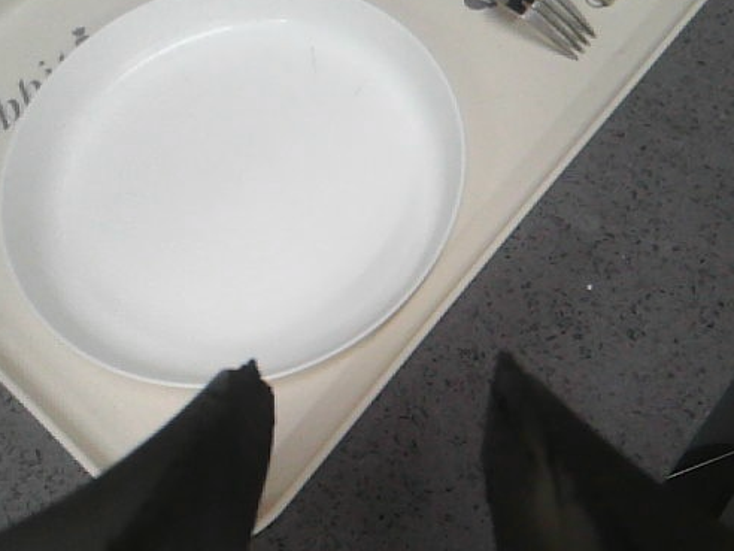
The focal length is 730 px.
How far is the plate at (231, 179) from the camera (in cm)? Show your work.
Actual size: about 18.3 cm
Opposite edges: (2, 207), (463, 154)
Size in pixels = sqrt((463 - 2)^2 + (207 - 154)^2) = 464 px
Depth = focal length * actual size / size in pixels = 730 * 18.3 / 464 = 28.8 cm
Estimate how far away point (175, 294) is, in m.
0.287
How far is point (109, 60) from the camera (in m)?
0.323
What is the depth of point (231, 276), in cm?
28.8
